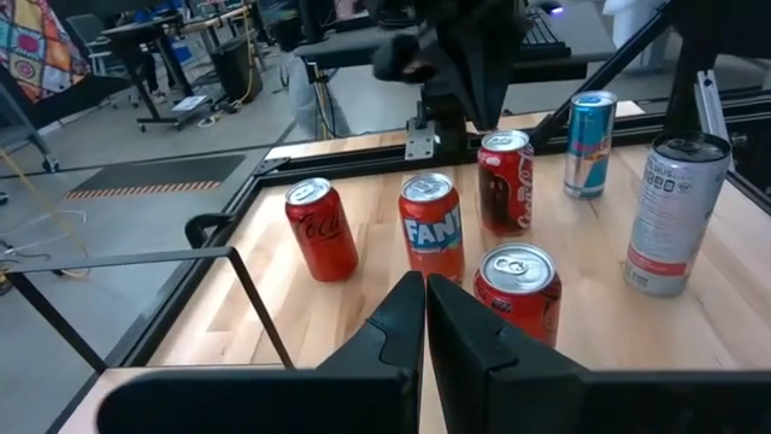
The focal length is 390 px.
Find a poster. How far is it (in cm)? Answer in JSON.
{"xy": [46, 65], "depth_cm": 435.7}
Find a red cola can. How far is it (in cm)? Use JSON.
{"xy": [315, 205], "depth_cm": 43.2}
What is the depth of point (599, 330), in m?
0.372
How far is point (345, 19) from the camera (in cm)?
113.0
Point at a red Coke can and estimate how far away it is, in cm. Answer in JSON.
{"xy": [504, 157], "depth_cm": 44.5}
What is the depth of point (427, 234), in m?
0.404
